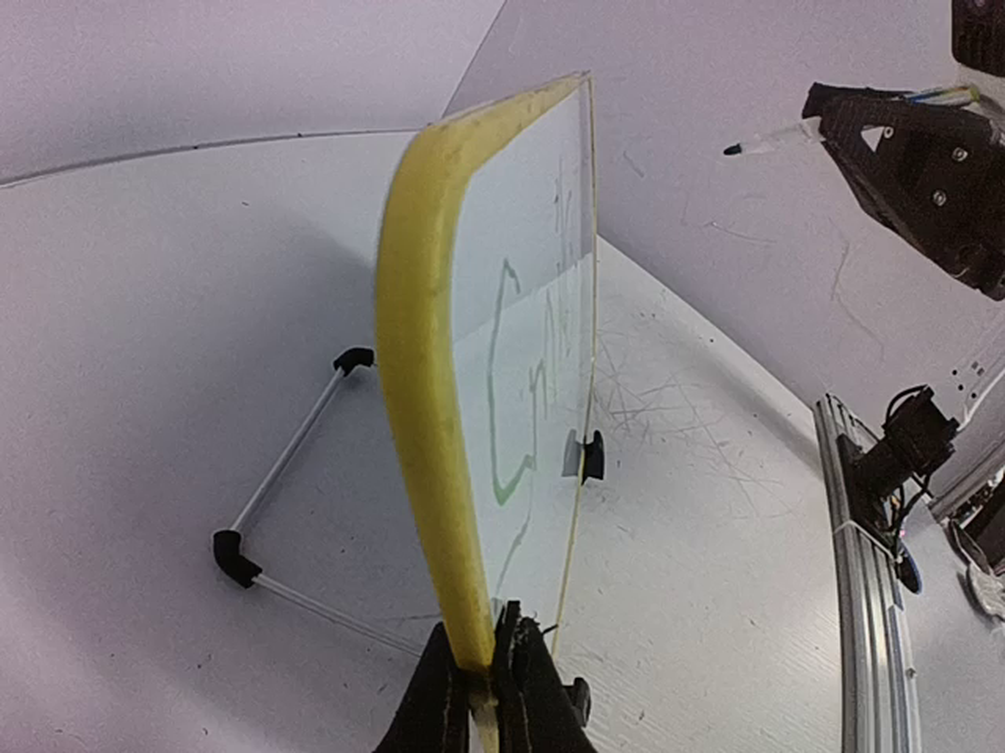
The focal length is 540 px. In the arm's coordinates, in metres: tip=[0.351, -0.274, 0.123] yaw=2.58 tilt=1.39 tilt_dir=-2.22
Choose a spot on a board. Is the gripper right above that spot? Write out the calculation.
Board: pixel (456, 220)
Where the gripper would land: (343, 745)
Gap right in the image ≈ -0.036 m, after correcting for the viewing angle (in raw pixels, the point is right of the landing spot)
Gap up in the image ≈ 0.009 m
Image right, in the arm's axes = (cos(yaw), sin(yaw)) = (cos(2.58), sin(2.58)) = (-0.846, 0.533)
Image up, in the arm's axes = (-sin(yaw), cos(yaw)) = (-0.533, -0.846)
Move = gap right × image right + gap up × image up = -0.036 × (-0.846, 0.533) + 0.009 × (-0.533, -0.846) = (0.026, -0.027) m
Goal = tip + move = (0.351, -0.274) + (0.026, -0.027) = (0.377, -0.301) m
Length of the move = √(0.026² + (-0.027)²) = 0.037 m
Lined up (within 0.02 m)? 0.037 ≥ 0.02, so no
